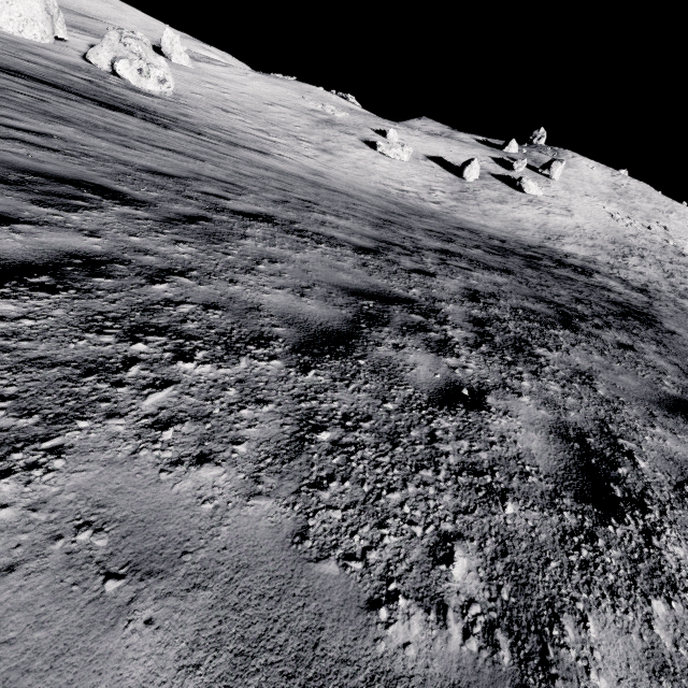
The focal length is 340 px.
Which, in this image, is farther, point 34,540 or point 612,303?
point 612,303

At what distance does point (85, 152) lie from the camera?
19.6ft

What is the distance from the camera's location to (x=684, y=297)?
2347cm

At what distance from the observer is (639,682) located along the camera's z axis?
4.31 ft

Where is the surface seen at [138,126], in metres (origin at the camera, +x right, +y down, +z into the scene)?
(-7.00, -7.40, 11.70)

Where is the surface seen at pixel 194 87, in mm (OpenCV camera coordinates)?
(-12649, -21626, 29016)

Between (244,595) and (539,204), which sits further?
(539,204)

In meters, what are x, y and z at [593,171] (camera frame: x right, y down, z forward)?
(44.80, -30.92, 61.66)

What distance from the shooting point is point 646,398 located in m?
4.30

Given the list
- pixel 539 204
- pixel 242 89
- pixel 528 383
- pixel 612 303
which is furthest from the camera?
pixel 539 204

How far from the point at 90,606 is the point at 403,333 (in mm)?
3025

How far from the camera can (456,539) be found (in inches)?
63.1

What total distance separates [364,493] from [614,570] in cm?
135

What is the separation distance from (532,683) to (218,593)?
3.69 feet

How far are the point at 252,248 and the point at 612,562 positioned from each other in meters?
4.27

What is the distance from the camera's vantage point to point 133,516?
1226 mm

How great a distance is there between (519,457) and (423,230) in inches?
458

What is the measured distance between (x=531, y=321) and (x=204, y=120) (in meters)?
23.7

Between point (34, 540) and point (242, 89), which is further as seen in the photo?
point (242, 89)

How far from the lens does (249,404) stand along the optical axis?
1908 millimetres

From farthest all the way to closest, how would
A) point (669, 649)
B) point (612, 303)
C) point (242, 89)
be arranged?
point (242, 89)
point (612, 303)
point (669, 649)

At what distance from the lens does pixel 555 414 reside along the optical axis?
3.07 meters

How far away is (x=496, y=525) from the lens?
5.75ft
